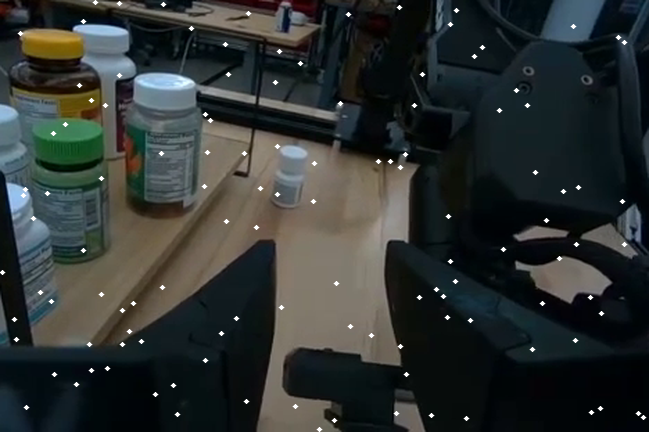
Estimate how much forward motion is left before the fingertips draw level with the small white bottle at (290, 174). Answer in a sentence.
Only counting the approach direction, the small white bottle at (290, 174) is forward of the fingertip plane by 40.2cm.
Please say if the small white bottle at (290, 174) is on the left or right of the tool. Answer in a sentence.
In this image, the small white bottle at (290, 174) sits on the gripper's left.
